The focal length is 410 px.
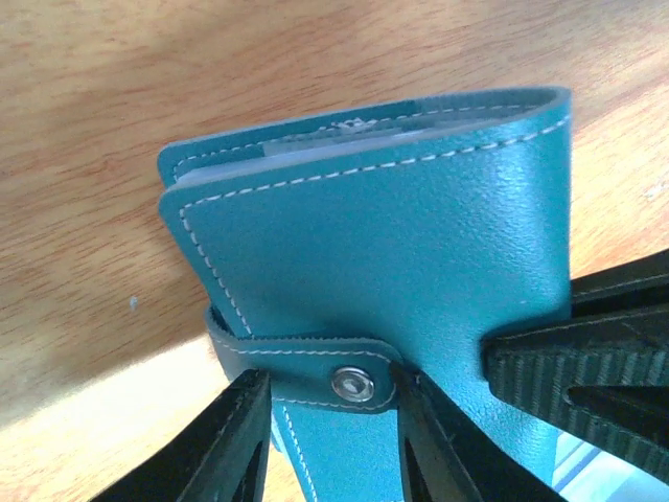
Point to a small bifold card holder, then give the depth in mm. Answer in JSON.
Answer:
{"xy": [397, 241], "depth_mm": 70}

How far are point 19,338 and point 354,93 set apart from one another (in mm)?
100

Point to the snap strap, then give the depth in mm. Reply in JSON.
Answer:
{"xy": [354, 386], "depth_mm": 87}

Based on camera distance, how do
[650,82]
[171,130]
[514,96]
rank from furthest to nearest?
[650,82], [171,130], [514,96]

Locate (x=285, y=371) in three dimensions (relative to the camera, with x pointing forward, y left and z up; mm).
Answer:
(91, 10, -28)

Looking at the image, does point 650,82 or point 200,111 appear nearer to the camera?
point 200,111

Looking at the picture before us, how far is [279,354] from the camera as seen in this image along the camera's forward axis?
8.9cm

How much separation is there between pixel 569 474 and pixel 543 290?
0.259 metres

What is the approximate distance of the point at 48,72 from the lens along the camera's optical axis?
3.10 inches

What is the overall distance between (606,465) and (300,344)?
312 millimetres

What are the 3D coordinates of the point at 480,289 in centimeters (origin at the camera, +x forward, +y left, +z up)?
(7.5, -2.7, -0.8)

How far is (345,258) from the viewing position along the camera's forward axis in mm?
74

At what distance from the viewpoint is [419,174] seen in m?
0.063

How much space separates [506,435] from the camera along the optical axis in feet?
0.314

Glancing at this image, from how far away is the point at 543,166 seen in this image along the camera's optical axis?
0.201ft

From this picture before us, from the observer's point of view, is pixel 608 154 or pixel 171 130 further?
pixel 608 154

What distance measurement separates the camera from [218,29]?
0.298 feet

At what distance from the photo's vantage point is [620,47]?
163mm
